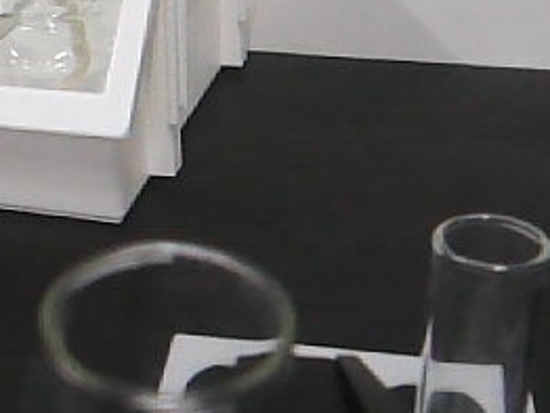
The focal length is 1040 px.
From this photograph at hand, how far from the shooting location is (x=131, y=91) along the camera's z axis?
0.389 m

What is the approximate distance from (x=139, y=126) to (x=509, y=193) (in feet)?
0.534

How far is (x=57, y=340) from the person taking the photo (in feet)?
0.364

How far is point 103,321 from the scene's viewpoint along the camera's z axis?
0.131 m

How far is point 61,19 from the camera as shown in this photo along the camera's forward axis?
0.484 metres

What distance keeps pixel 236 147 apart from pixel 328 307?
135 millimetres

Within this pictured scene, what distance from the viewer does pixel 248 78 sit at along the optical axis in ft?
1.876

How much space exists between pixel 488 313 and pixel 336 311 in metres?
0.240

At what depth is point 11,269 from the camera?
0.402 m

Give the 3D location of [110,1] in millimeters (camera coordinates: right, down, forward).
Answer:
(-80, -101, 500)

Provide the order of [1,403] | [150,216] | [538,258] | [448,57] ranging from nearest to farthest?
1. [1,403]
2. [538,258]
3. [150,216]
4. [448,57]

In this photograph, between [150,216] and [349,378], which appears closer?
[349,378]

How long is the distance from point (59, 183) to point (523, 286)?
30.6cm

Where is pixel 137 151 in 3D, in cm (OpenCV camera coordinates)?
(-5.7, -2.3, 43.1)

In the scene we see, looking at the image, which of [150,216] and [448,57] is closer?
[150,216]

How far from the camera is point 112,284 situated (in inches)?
4.89

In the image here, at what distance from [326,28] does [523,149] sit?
5.84 inches

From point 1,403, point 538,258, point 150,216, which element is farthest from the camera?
point 150,216

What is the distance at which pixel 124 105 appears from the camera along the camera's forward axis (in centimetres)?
38.7

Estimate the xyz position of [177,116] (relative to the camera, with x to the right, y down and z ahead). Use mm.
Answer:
(-43, -40, 457)

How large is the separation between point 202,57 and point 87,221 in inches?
4.86

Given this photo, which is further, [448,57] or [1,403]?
[448,57]

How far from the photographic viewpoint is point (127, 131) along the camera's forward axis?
0.385m
